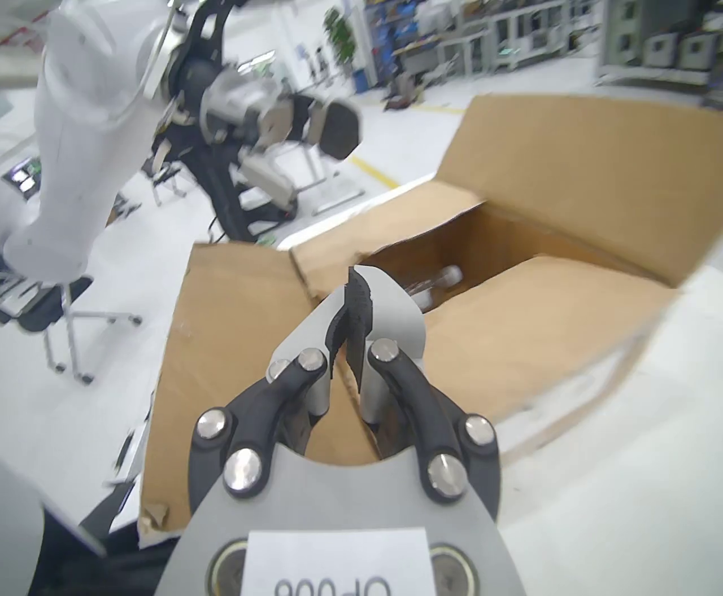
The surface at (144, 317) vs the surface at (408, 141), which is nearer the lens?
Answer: the surface at (144, 317)
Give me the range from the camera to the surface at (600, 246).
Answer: approximately 20.1 centimeters
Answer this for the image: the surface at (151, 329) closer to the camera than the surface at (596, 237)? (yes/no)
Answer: no
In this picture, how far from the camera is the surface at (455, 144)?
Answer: approximately 36.7 centimeters
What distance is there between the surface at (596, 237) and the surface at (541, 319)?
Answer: approximately 8.8 centimeters
